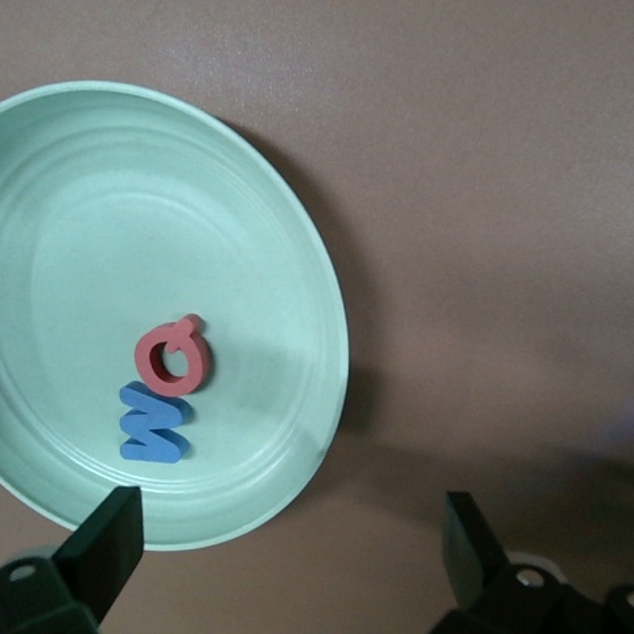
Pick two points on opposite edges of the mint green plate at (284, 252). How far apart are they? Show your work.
Real span ≈ 19.5 cm
Edge pixels: (17, 96), (237, 536)
Span in the image = sqrt((237 - 17)^2 + (536 - 96)^2) = 492 px
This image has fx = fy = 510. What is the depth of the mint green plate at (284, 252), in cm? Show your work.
Distance = focal length * real span / span in the image = 510 * 19.5 / 492 = 20.2 cm
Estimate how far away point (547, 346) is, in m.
0.201
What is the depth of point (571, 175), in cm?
18.4
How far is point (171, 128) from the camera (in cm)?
19.6
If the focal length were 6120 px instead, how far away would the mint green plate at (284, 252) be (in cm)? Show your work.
Distance = focal length * real span / span in the image = 6120 * 19.5 / 492 = 242.6 cm
